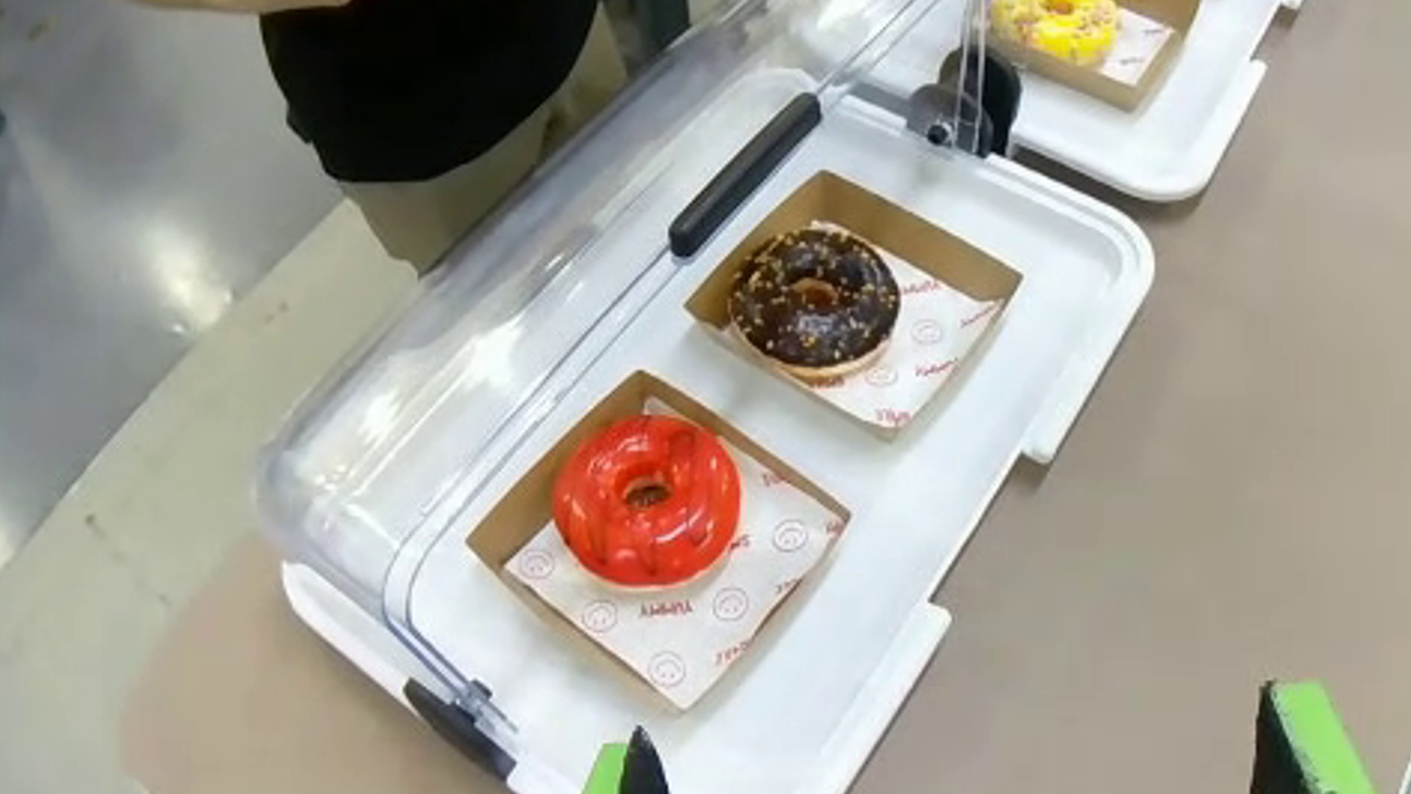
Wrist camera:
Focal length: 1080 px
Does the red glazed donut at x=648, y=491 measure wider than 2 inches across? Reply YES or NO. YES
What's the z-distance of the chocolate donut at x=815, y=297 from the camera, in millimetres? 587
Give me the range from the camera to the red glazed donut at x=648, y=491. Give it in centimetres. 51.8
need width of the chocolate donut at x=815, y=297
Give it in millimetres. 90
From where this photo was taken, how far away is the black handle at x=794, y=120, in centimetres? 42.0
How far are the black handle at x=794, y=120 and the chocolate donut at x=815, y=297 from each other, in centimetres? 17.5
